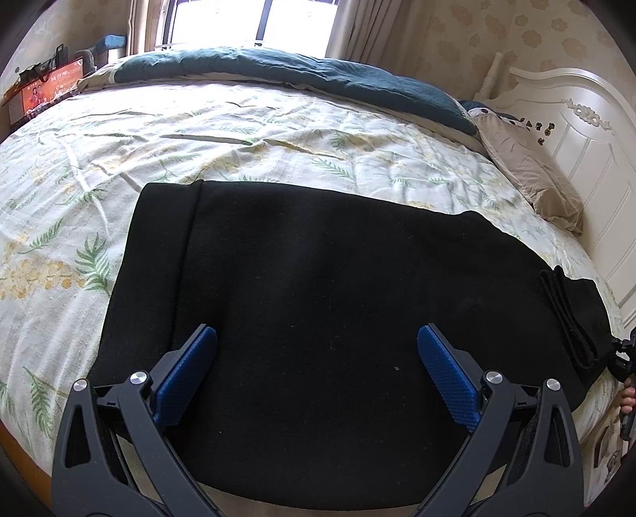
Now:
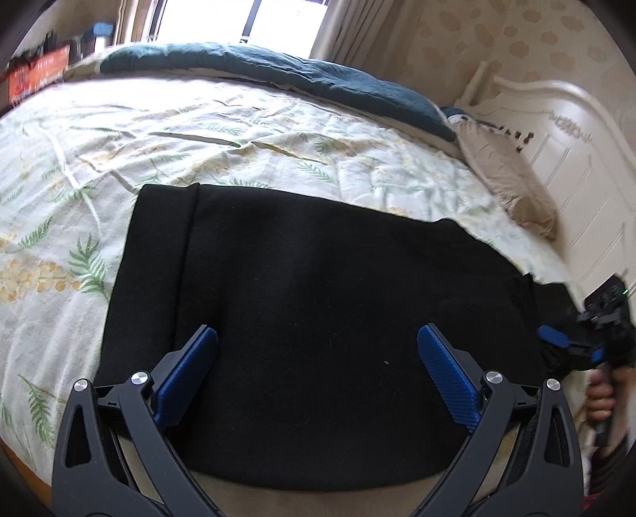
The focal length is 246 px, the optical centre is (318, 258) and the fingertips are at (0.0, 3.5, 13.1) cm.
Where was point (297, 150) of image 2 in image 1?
[312, 146]
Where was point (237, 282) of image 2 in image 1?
[235, 282]
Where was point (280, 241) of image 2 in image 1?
[284, 237]
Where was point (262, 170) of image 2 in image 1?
[273, 167]
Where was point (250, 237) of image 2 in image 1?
[252, 233]
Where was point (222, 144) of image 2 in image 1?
[234, 143]
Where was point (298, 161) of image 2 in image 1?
[312, 157]
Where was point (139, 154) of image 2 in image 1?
[150, 156]
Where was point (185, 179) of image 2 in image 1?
[193, 177]
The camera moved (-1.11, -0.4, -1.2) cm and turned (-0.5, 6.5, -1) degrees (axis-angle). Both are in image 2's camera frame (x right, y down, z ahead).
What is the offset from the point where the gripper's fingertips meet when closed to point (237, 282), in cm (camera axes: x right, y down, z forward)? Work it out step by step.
Same point in image 1: (235, 282)
Lens distortion: small
Without the rotation = (235, 282) rotated by (0.5, -6.5, 1) degrees = (202, 279)
Shift in x = 202 - 237 = -35 px
Pixels from centre = 202 - 318 = -116 px
Depth = (focal length * move right - pixels from centre * move ahead) / shift = (246 * (-1.11) - (-116) * (-1.2)) / (-35) = (-273.06 - 139.2) / (-35) = -412.26 / (-35) = 11.8 cm
Right of the camera ≈ -4.1 cm
Down from the camera ≈ 1.2 cm
From the fingertips = (right, down, depth) - fingertips = (-4.1, 1.2, 11.8) - (0.0, 3.5, 13.1) = (-4.1, -2.3, -1.3) cm
Would closing now pinch that exact spot? no
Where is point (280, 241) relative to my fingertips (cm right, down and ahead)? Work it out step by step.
Same point in image 1: (284, 237)
Lens distortion: small
Without the rotation = (284, 237) rotated by (0.5, -6.5, 1) degrees = (255, 233)
Shift in x = 255 - 280 = -25 px
Pixels from centre = 255 - 318 = -63 px
Depth = (focal length * move right - pixels from centre * move ahead) / shift = (246 * (-1.11) - (-63) * (-1.2)) / (-25) = (-273.06 - 75.6) / (-25) = -348.66 / (-25) = 13.9 cm
Right of the camera = (x - centre x) * depth / focal length = (280 - 318) * 13.9 / 246 = -2.1 cm
Down from the camera = (y - centre y) * depth / focal length = (241 - 258) * 13.9 / 246 = -1.0 cm
From the fingertips = (right, down, depth) - fingertips = (-2.1, -1.0, 13.9) - (0.0, 3.5, 13.1) = (-2.1, -4.5, 0.8) cm
Would closing now pinch that exact spot? no
